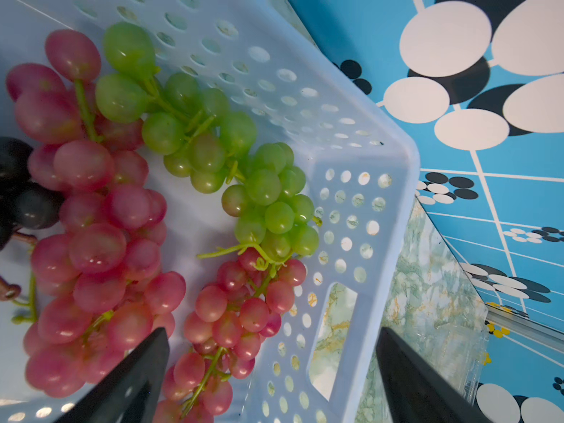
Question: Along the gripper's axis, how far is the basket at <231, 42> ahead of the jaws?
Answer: about 5.5cm

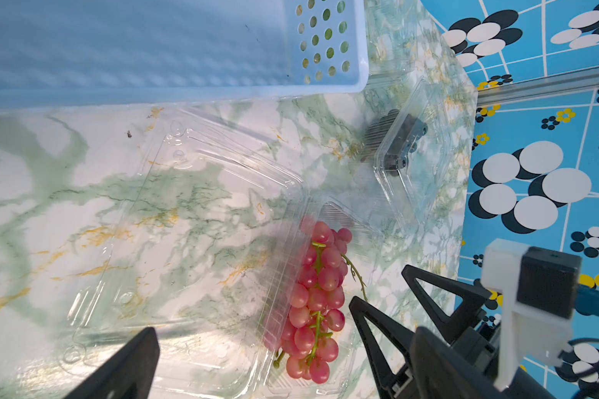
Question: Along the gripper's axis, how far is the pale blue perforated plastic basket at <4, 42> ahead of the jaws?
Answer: about 10.2cm

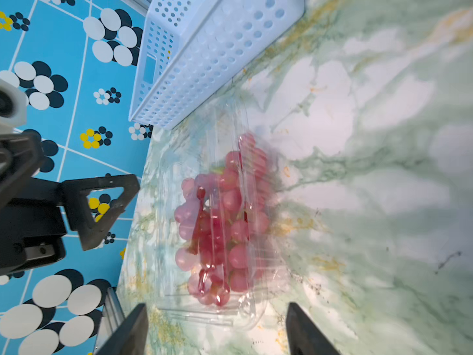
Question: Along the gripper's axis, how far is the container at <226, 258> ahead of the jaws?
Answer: about 7.8cm

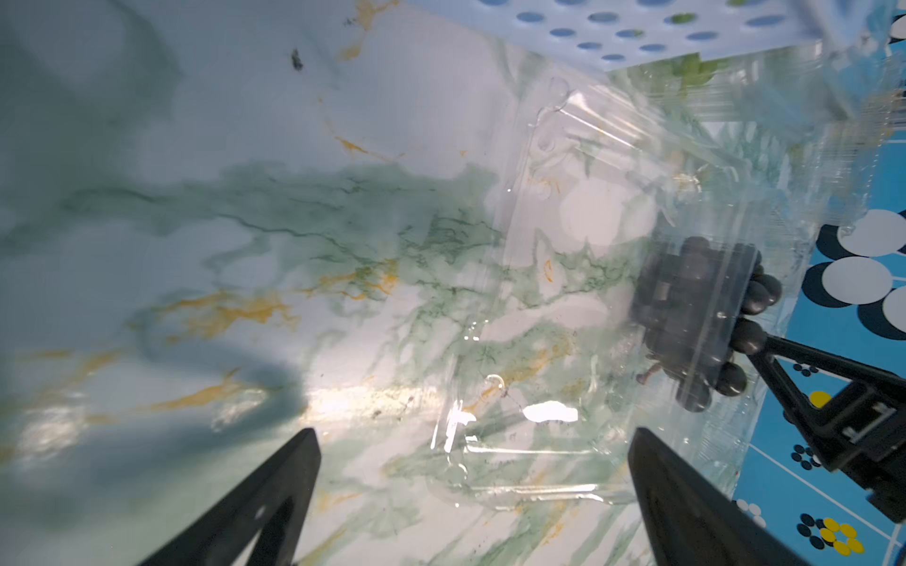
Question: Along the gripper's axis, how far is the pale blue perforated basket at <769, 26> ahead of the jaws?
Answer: about 4.3cm

